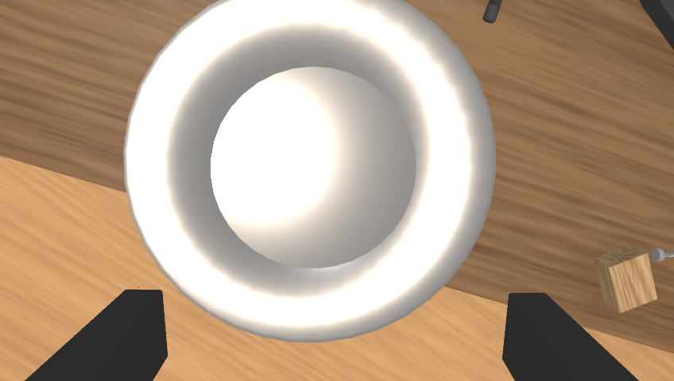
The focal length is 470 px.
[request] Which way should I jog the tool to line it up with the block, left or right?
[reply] right
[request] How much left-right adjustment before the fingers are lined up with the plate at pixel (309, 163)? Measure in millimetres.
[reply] left by 18
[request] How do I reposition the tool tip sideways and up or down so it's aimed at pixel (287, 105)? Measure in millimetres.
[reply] left by 31, then up by 39
